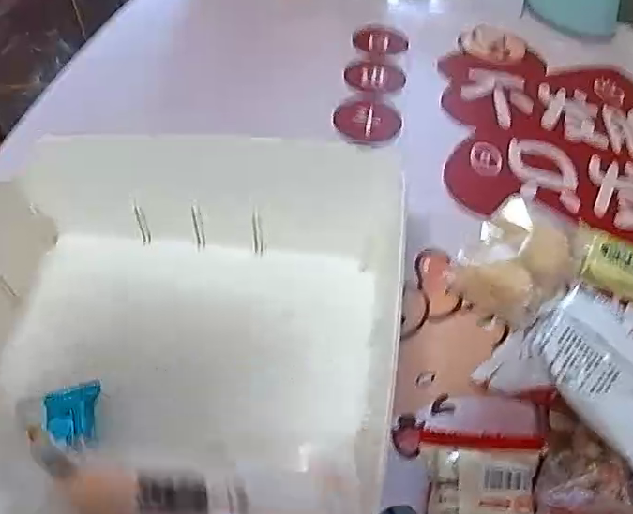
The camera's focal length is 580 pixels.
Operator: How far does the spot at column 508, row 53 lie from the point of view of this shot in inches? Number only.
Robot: 21.3
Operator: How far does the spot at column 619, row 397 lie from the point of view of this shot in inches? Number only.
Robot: 10.1
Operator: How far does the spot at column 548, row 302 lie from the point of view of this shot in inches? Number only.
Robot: 12.0
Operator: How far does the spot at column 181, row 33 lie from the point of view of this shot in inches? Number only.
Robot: 22.1
